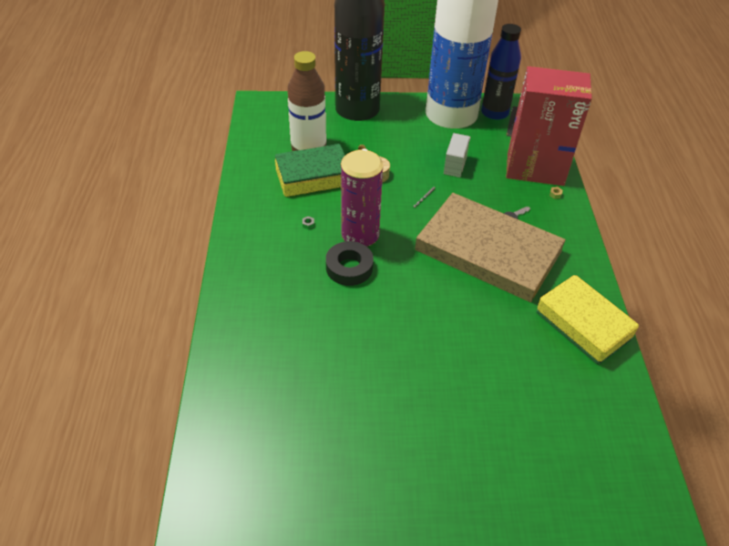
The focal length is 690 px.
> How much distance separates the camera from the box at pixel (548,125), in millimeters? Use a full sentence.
Relative to the camera, the box at pixel (548,125) sits at a depth of 981 millimeters.
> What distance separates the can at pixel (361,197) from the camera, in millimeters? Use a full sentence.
The estimated depth of the can at pixel (361,197) from the camera is 885 millimeters.
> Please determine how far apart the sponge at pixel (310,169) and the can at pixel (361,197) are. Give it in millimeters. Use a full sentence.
Between the sponge at pixel (310,169) and the can at pixel (361,197), the distance is 165 millimeters.
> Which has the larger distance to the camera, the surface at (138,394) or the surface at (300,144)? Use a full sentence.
When the surface at (138,394) and the surface at (300,144) are compared by camera distance, the farther is the surface at (138,394).
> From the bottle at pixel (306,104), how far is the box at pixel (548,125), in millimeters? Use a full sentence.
From the bottle at pixel (306,104) to the box at pixel (548,125) it is 347 millimeters.
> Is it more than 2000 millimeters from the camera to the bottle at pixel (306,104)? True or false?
False.
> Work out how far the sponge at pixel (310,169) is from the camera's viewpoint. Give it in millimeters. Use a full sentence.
In camera coordinates, the sponge at pixel (310,169) has a depth of 1021 millimeters.
